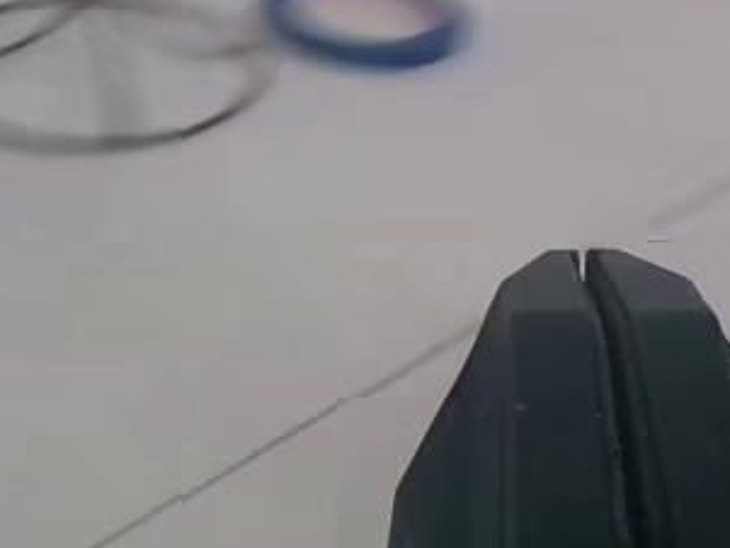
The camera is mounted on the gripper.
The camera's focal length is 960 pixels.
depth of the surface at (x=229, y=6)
566 millimetres
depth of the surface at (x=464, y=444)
69 millimetres
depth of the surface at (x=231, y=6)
567 millimetres
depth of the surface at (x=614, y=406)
69 millimetres
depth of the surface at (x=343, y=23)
561 millimetres
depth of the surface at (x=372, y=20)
565 millimetres
